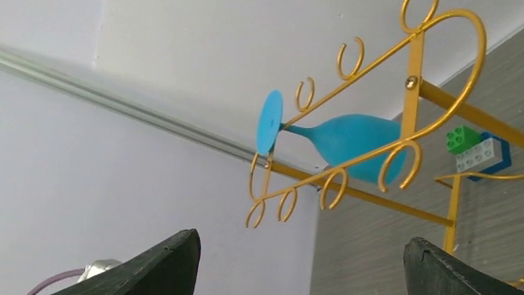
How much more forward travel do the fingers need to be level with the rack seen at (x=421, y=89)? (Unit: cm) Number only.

12.9

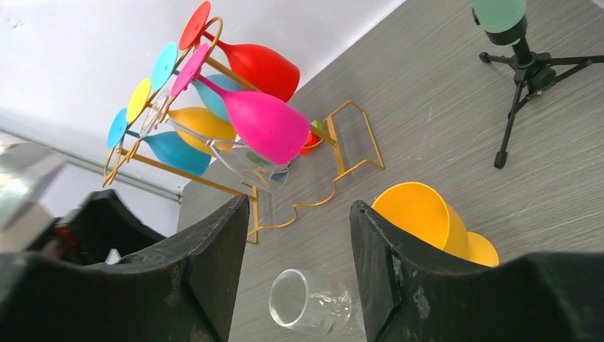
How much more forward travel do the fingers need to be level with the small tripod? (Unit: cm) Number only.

22.6

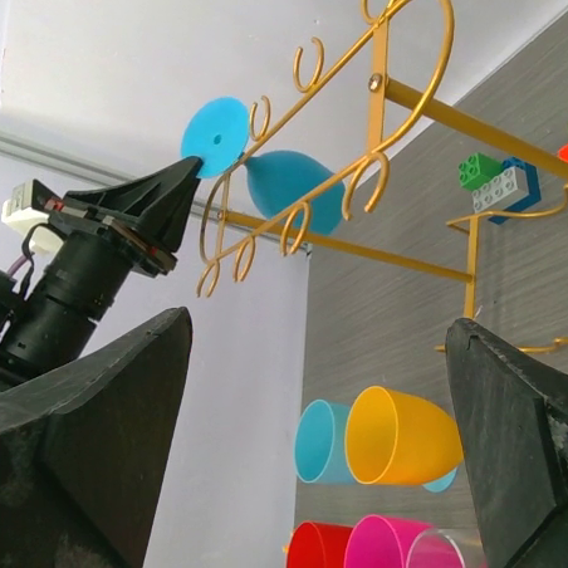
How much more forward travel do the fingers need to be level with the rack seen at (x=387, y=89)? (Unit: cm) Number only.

15.5

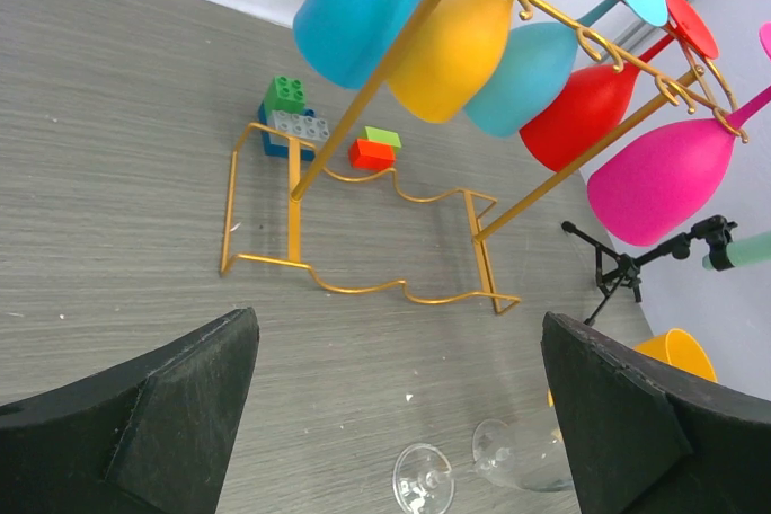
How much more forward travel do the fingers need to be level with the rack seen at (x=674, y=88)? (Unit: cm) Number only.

26.6

